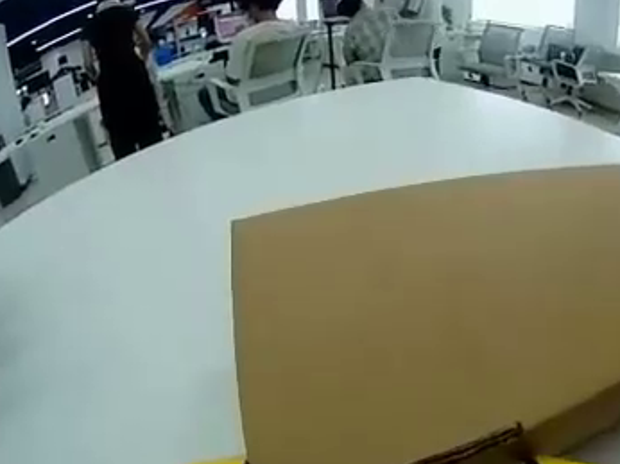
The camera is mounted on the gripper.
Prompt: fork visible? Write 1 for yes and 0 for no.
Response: 0

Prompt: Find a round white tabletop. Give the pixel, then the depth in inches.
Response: (97, 344), 11 inches

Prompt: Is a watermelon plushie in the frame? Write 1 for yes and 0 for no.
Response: 0

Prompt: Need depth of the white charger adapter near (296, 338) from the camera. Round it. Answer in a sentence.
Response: I can't spot any white charger adapter.

